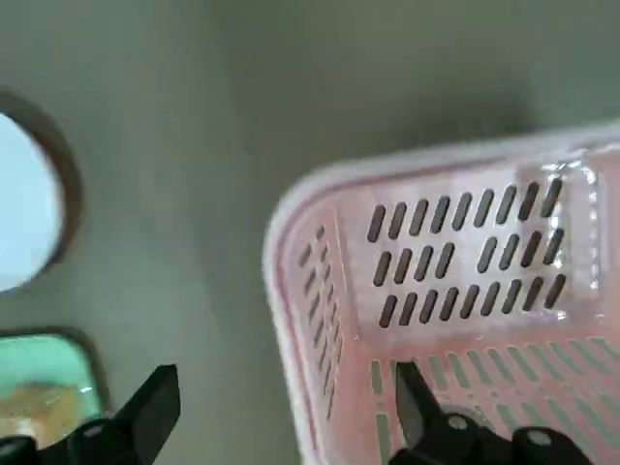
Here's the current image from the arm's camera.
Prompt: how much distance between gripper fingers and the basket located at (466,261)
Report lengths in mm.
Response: 227 millimetres

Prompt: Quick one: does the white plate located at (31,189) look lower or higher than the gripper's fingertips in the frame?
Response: higher

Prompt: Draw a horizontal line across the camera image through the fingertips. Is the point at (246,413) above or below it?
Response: below

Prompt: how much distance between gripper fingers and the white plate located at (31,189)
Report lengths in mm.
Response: 332 millimetres

